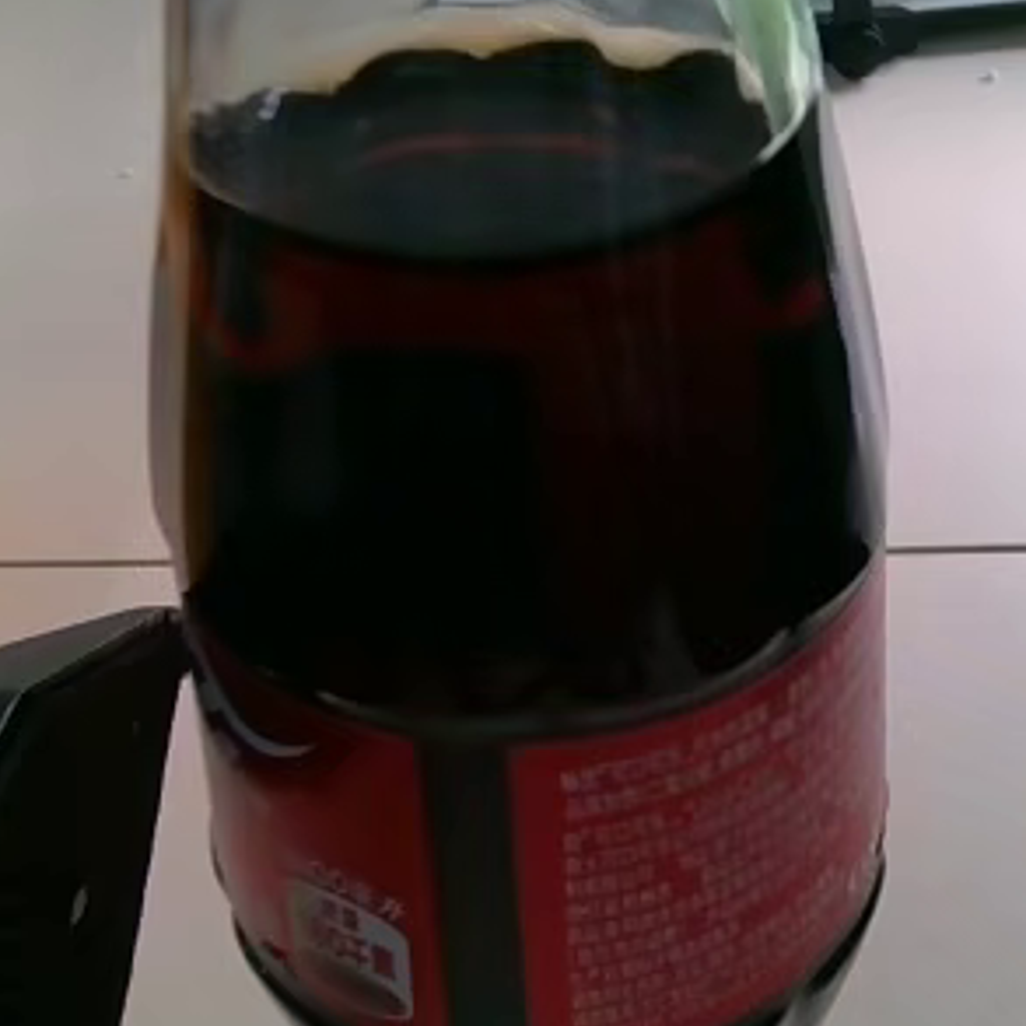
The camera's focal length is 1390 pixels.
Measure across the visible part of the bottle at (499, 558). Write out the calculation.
Physical span ≈ 4.5 cm
Edges: (177, 562), (881, 555)
Span in pixels = sqrt((881 - 177)^2 + (562 - 555)^2) = 704 px
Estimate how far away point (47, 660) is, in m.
0.082
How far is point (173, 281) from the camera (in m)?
0.084
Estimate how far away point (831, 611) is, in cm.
8.4
